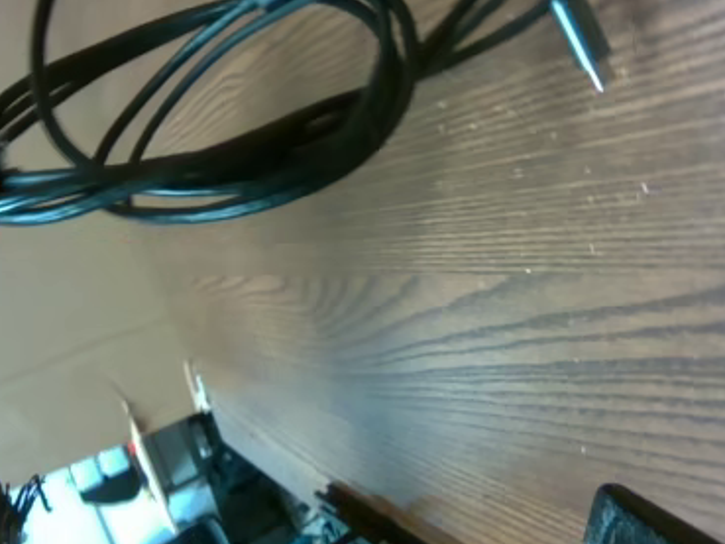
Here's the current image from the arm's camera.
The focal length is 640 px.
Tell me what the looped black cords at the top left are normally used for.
Carrying power or signals
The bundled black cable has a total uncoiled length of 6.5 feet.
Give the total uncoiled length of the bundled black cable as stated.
The bundled black cable's stated uncoiled length is 6.5 feet.
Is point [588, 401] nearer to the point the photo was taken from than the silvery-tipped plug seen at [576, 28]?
no
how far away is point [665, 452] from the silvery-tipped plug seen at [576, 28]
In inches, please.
6.2 inches
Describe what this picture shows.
A tilted close-up shows a bundle of black cables and a metal-tipped plug on a brown wood-grain surface, with a blurry, cluttered background at the lower left.
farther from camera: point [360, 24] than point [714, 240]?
yes
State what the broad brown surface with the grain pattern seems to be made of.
It seems to be made of wood, or a wood-look laminate.
